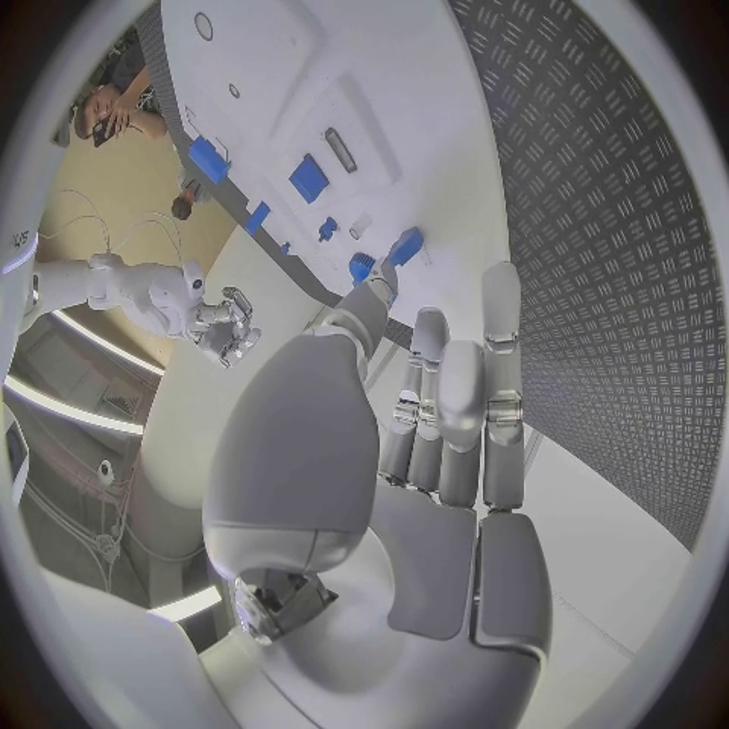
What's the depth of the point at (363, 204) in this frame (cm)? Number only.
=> 13.2
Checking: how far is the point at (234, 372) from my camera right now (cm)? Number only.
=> 126.8
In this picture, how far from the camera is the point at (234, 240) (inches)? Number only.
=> 42.6
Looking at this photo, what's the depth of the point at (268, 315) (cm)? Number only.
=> 138.4
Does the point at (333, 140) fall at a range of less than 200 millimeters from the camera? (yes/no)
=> Yes.
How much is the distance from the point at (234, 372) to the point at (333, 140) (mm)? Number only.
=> 1504
